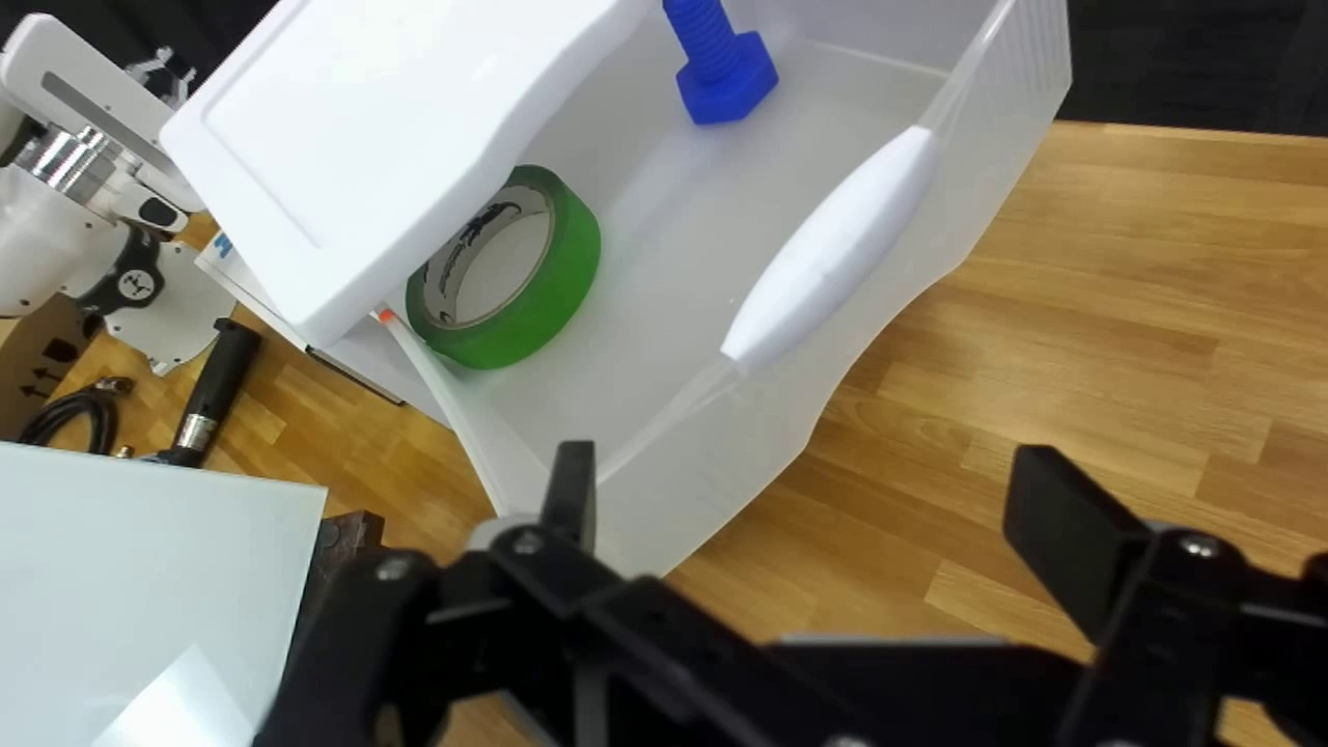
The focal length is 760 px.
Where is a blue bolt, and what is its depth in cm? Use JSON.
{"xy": [721, 87], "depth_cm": 36.2}
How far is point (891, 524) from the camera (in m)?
0.470
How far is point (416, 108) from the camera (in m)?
0.358
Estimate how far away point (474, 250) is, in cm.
40.7
